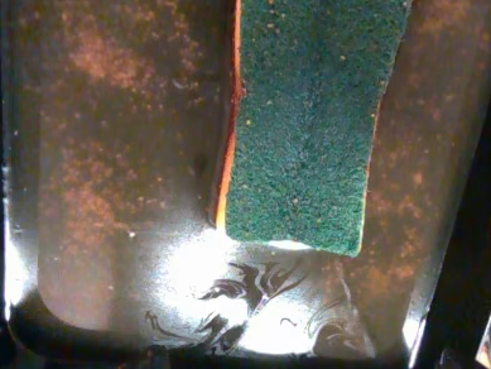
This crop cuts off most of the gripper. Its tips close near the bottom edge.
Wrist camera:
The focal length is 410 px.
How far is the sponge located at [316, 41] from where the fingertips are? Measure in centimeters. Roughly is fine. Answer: Roughly 9 cm
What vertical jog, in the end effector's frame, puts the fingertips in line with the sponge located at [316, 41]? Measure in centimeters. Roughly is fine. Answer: Up by 7 cm
